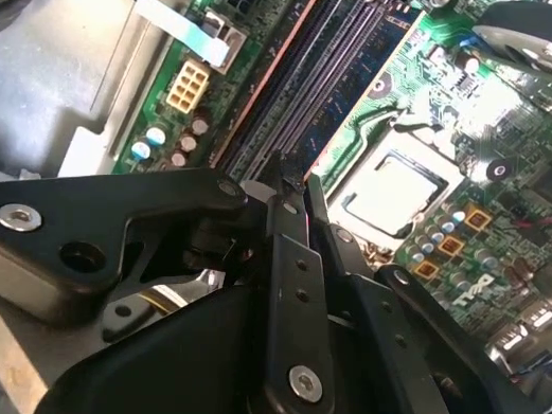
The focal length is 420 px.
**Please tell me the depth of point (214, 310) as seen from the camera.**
About 7.9 cm from the camera.

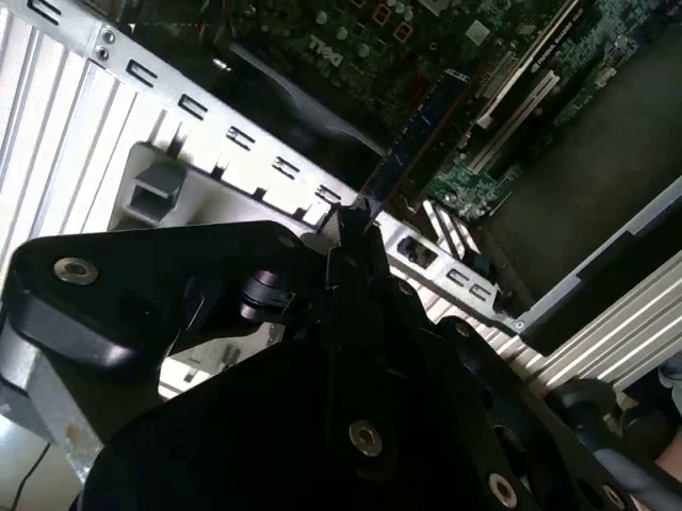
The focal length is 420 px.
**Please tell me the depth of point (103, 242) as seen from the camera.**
About 7.9 cm from the camera.

